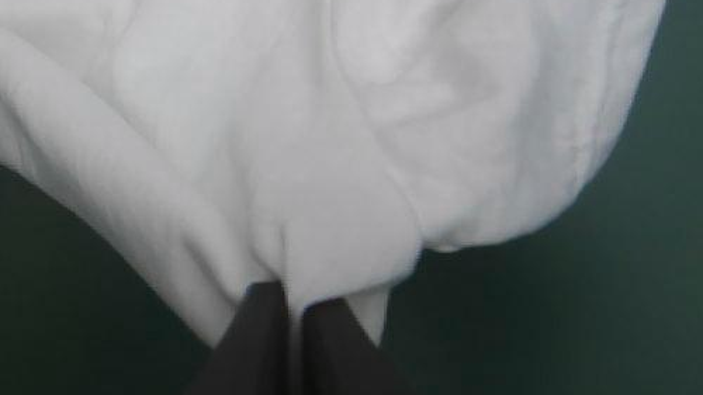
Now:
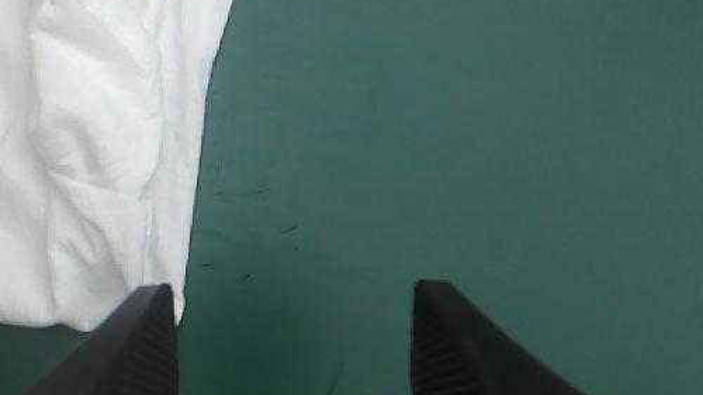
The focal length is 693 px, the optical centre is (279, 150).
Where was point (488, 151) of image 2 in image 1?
out of view
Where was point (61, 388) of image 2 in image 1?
on the gripper
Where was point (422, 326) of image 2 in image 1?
on the gripper
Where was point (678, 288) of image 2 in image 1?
out of view
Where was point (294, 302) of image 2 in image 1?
out of view
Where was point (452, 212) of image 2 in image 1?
out of view
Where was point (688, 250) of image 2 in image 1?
out of view
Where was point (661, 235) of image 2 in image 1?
out of view
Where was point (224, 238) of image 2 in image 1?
out of view
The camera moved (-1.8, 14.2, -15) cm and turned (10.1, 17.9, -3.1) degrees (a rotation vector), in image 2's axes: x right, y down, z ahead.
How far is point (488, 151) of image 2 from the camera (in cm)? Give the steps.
In image 1: out of view, so can't triangulate
Depth by eye ~ 34.7 cm
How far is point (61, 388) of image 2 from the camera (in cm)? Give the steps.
In image 1: it moves with the camera, so can't triangulate
Depth by eye ~ 8.5 cm
